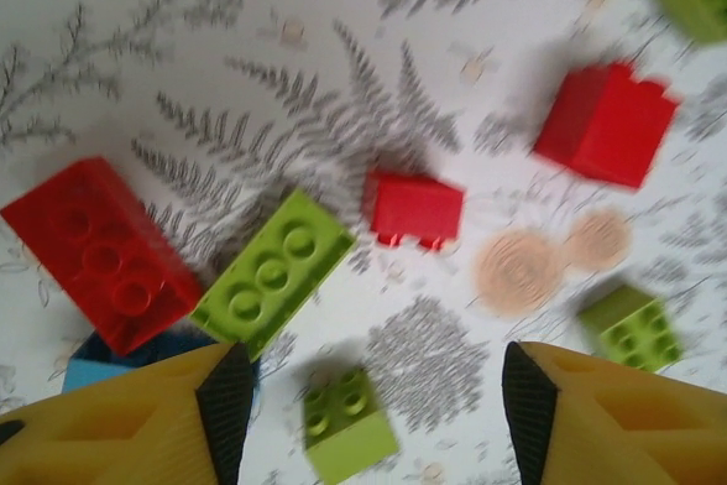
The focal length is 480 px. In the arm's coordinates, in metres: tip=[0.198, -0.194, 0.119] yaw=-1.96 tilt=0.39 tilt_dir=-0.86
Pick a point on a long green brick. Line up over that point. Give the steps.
Long green brick: at (273, 271)
Where the gripper would land: (330, 253)
Gap right in the image ≈ -0.022 m
Gap up in the image ≈ -0.007 m
Image right, in the arm's axes = (cos(yaw), sin(yaw)) = (cos(-1.96), sin(-1.96)) = (-0.379, -0.925)
Image up, in the arm's axes = (-sin(yaw), cos(yaw)) = (0.925, -0.379)
Move = gap right × image right + gap up × image up = -0.022 × (-0.379, -0.925) + (-0.007) × (0.925, -0.379) = (0.002, 0.023) m
New position = tip + move = (0.198, -0.194) + (0.002, 0.023) = (0.200, -0.171) m
Length of the move = √(0.002² + 0.023²) = 0.023 m
Lined up to begin with (within 0.02 m)? 0.023 ≥ 0.02, so no
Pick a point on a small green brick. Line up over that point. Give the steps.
Small green brick: at (348, 427)
Where the gripper would land: (330, 253)
Gap right in the image ≈ 0.003 m
Gap up in the image ≈ -0.062 m
Image right, in the arm's axes = (cos(yaw), sin(yaw)) = (cos(-1.96), sin(-1.96)) = (-0.379, -0.925)
Image up, in the arm's axes = (-sin(yaw), cos(yaw)) = (0.925, -0.379)
Move = gap right × image right + gap up × image up = 0.003 × (-0.379, -0.925) + (-0.062) × (0.925, -0.379) = (-0.058, 0.021) m
New position = tip + move = (0.198, -0.194) + (-0.058, 0.021) = (0.140, -0.173) m
Length of the move = √((-0.058)² + 0.021²) = 0.062 m
Lined up to begin with (within 0.02 m)? 0.062 ≥ 0.02, so no
